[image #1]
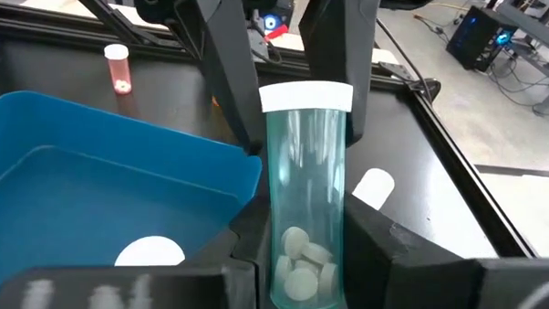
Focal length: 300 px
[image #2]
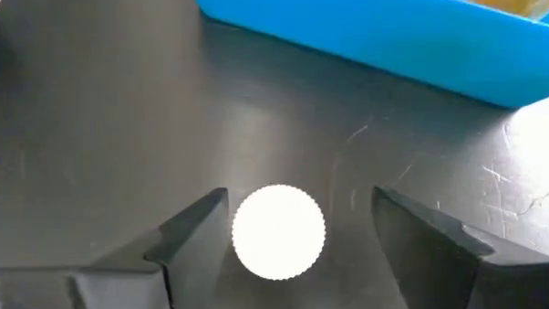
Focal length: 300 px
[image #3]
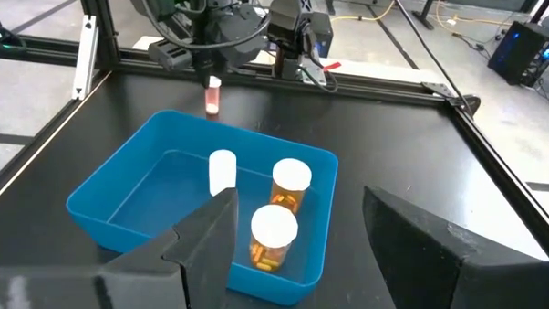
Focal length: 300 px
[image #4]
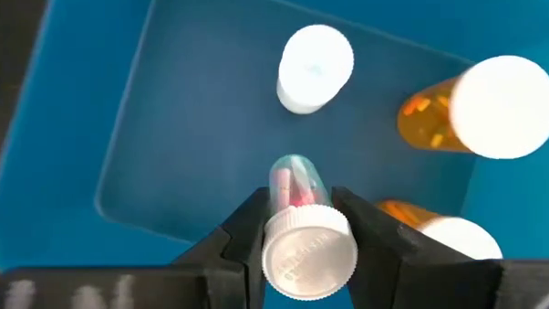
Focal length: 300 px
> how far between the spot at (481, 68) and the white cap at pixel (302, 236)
approx. 11.1 centimetres
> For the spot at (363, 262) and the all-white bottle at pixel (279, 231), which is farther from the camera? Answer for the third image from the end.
the spot at (363, 262)
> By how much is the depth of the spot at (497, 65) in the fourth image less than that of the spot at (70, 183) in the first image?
17.7 centimetres
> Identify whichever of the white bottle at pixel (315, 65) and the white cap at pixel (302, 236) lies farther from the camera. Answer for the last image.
the white bottle
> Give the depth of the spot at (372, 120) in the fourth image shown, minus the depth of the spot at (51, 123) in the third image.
-26.5 centimetres
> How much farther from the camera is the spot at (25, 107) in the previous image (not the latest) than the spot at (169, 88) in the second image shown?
135.7 centimetres
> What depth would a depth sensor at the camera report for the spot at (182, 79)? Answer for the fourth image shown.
approx. 18.4 centimetres
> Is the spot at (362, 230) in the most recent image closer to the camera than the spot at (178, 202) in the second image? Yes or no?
yes
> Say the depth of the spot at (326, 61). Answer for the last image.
approx. 12.5 centimetres
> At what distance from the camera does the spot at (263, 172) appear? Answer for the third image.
approx. 42.5 centimetres
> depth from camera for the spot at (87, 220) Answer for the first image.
approx. 27.7 centimetres
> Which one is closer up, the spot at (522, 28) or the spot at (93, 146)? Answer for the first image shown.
the spot at (93, 146)
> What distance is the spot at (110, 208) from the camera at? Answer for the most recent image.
approx. 18.6 centimetres
